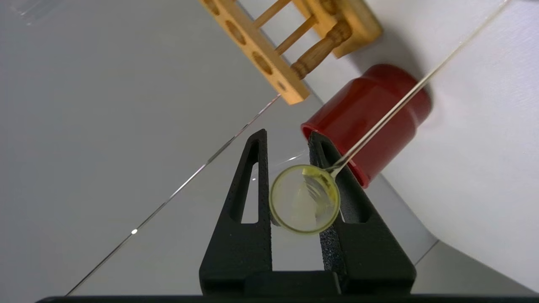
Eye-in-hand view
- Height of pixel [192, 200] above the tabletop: 25.5 cm
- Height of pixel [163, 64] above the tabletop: 14.4 cm
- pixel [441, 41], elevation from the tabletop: 0.0 cm
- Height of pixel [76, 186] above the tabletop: 34.9 cm
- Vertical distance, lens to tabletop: 14.5 cm
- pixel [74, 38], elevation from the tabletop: 20.5 cm
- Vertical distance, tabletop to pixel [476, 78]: 0.0 cm
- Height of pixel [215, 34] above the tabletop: 5.8 cm
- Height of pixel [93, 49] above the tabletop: 19.8 cm
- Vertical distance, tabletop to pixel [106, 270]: 41.5 cm
